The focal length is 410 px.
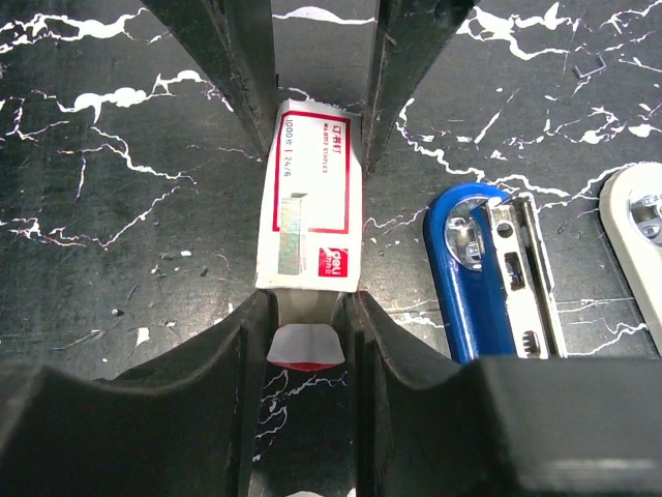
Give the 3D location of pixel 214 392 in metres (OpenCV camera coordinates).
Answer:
(-0.021, 0.025, 0.074)

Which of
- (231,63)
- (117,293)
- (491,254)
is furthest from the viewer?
(117,293)

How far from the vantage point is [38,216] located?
0.515 feet

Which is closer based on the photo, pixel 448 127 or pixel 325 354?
pixel 325 354

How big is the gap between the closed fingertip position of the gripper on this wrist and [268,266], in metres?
0.021

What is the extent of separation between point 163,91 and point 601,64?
18.7 centimetres

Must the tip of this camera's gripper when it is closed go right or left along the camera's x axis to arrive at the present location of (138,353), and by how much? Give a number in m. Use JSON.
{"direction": "left", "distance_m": 0.064}

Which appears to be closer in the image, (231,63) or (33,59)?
(231,63)

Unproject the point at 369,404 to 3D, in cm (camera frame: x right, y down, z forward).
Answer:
(0.9, 3.7, 9.8)

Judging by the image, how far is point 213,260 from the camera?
15.6 cm

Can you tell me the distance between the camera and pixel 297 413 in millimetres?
148

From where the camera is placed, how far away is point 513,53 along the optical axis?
17.4 centimetres

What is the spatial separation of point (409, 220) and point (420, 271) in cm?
2.1

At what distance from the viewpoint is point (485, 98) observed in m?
0.170

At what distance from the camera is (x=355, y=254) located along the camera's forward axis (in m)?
0.140

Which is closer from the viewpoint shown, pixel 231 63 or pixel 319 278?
pixel 231 63

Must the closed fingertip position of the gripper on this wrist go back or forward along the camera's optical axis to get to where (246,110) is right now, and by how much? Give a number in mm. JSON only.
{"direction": "back", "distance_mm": 26}

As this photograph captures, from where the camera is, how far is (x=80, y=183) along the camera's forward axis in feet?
0.523

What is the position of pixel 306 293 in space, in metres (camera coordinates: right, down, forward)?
(-0.009, 0.014, 0.143)

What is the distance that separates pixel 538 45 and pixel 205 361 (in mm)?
187

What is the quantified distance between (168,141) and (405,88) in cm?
10.2

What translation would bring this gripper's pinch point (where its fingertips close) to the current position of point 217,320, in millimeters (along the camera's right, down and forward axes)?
(-35, 9, 3)

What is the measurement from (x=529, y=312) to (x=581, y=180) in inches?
2.87

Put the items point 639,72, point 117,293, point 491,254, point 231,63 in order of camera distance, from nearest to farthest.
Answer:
point 231,63
point 491,254
point 117,293
point 639,72

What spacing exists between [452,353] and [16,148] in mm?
189

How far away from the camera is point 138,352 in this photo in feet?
0.492

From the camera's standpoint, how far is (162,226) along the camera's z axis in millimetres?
158
